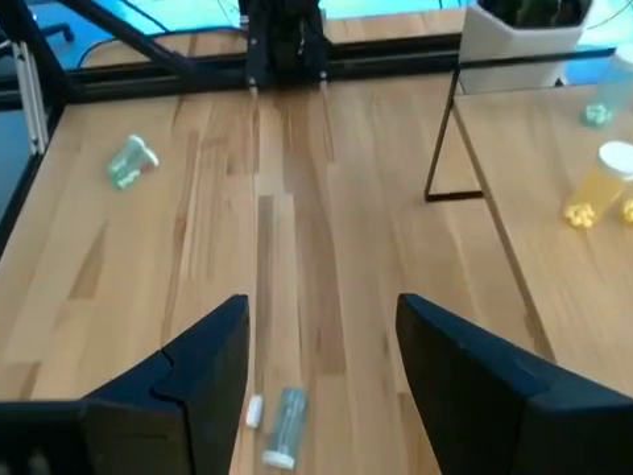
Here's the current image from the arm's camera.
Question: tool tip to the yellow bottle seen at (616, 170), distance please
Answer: The fingertips are 0.246 m from the yellow bottle seen at (616, 170).

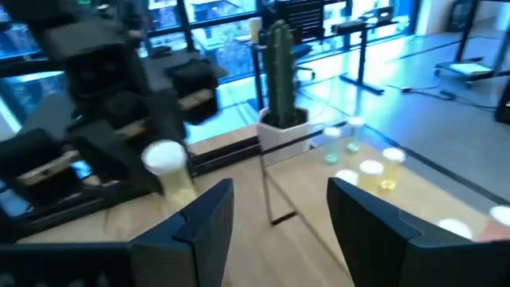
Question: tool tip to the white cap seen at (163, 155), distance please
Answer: The fingertips are 0.118 m from the white cap seen at (163, 155).

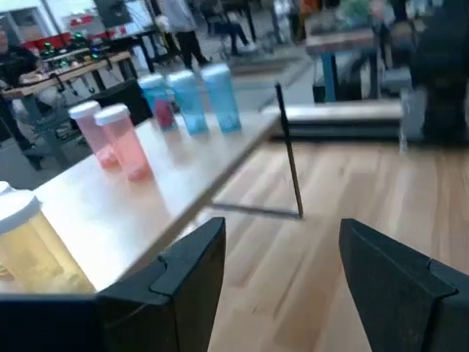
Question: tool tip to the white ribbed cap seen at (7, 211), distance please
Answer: The fingertips are 0.124 m from the white ribbed cap seen at (7, 211).

